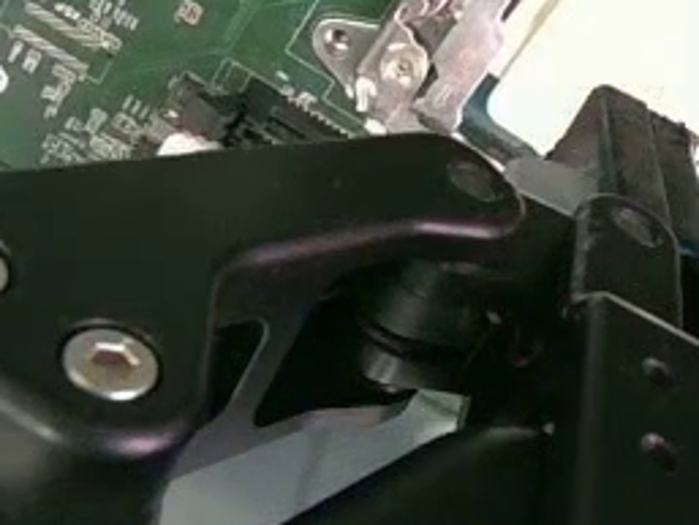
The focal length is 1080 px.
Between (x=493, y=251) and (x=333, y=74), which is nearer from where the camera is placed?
(x=493, y=251)

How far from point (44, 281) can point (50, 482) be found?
0.01 m

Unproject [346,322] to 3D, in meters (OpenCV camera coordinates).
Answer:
(0.000, 0.006, 0.111)

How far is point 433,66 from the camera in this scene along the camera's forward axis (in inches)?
8.02

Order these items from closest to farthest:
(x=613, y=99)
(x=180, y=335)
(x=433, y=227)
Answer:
(x=180, y=335) < (x=433, y=227) < (x=613, y=99)

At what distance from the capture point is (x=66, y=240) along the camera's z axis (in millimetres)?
83

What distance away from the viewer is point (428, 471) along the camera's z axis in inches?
3.20

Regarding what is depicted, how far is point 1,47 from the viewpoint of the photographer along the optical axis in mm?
224

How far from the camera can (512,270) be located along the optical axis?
11.2 cm

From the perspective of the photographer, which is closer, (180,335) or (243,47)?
(180,335)

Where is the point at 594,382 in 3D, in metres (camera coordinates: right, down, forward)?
(0.020, 0.010, 0.086)

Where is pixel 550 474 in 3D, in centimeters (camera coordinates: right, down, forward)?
(1.5, 1.6, 8.1)

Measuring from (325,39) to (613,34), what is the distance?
0.06 meters

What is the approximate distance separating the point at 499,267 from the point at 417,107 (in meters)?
0.10

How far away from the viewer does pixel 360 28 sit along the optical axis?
207 millimetres

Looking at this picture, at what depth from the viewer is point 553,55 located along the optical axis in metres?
0.20

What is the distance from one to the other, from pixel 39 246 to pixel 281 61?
13.9cm

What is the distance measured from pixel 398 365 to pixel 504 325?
0.01 meters

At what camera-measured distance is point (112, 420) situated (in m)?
0.07

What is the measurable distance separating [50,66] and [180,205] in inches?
5.69

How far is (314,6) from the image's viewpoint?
0.21 metres

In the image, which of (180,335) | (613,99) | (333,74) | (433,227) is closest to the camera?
(180,335)
